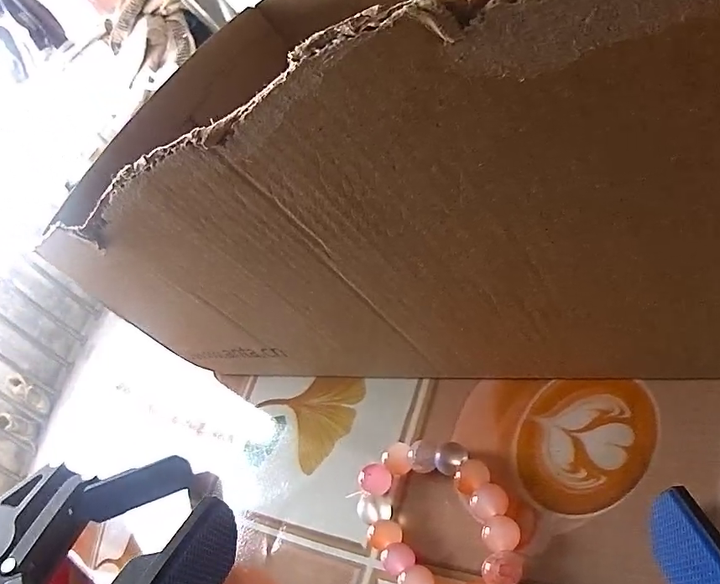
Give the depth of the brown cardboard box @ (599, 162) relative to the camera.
about 0.072 m
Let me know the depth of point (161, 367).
about 0.313 m
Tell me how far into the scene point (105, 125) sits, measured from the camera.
about 2.406 m
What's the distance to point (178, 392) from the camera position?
about 0.277 m
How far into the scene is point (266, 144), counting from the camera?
about 0.095 m
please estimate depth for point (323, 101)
about 0.082 m
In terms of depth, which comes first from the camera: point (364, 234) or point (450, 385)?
point (364, 234)
